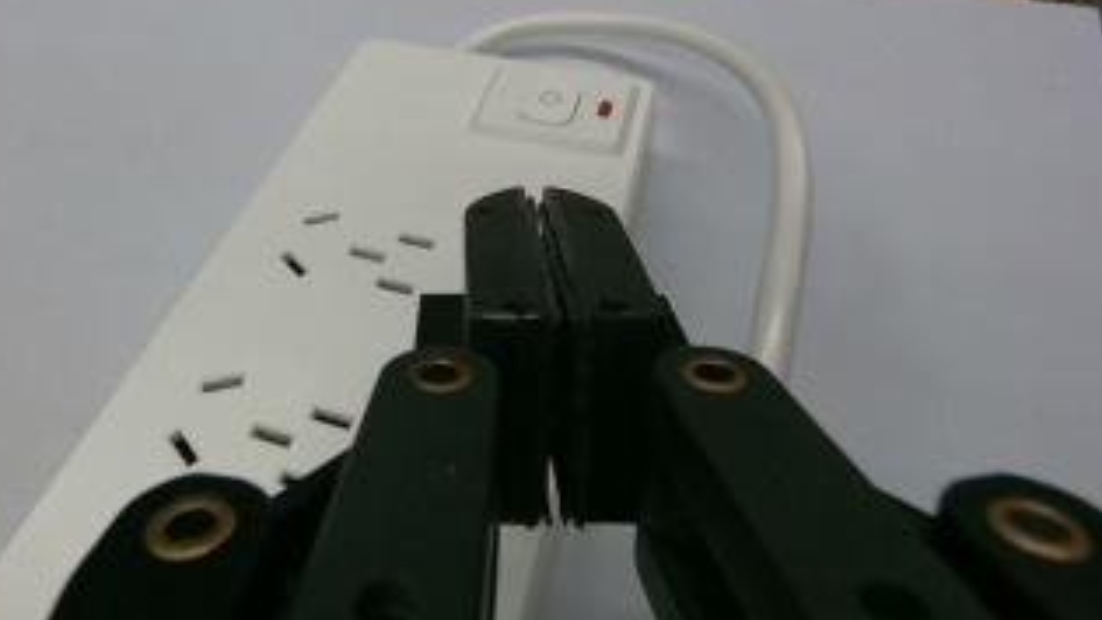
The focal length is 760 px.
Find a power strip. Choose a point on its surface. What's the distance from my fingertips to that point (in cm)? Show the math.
Where the fingertips would meet: at (527, 247), depth ~ 11.2 cm
Power strip: at (439, 127), depth ~ 19.0 cm
Forward = object depth - fingertip depth = 19.0 - 11.2 = 7.8 cm
Right of the fingertips ~ -1.6 cm
Down from the fingertips ~ -2.5 cm
Distance = sqrt(forward**2 + right**2 + down**2) = sqrt(7.8**2 + (-1.6)**2 + (-2.5)**2) = 8.3 cm
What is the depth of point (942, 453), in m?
0.153
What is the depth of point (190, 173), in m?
0.220
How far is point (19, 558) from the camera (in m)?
0.123
